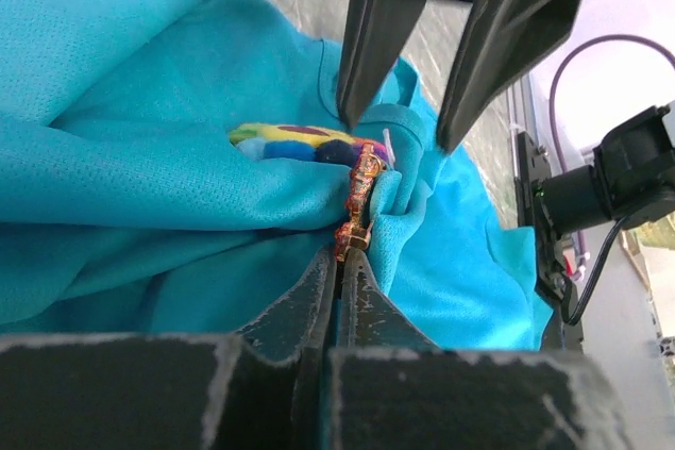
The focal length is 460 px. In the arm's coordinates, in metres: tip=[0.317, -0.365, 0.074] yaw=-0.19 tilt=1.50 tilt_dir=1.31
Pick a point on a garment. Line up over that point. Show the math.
Garment: pixel (101, 55)
Where the gripper would land: (345, 258)
Gap right in the image ≈ -0.083 m
Gap up in the image ≈ 0.054 m
Image right, in the arm's axes = (cos(yaw), sin(yaw)) = (cos(-0.19), sin(-0.19)) = (0.982, -0.189)
Image up, in the arm's axes = (-sin(yaw), cos(yaw)) = (0.189, 0.982)
Move = gap right × image right + gap up × image up = -0.083 × (0.982, -0.189) + 0.054 × (0.189, 0.982) = (-0.071, 0.069) m
Target = tip + move = (0.317, -0.365) + (-0.071, 0.069) = (0.246, -0.296) m
Distance to move = √((-0.071)² + 0.069²) = 0.099 m
Lined up before moving (within 0.02 m)? 0.099 ≥ 0.02, so no
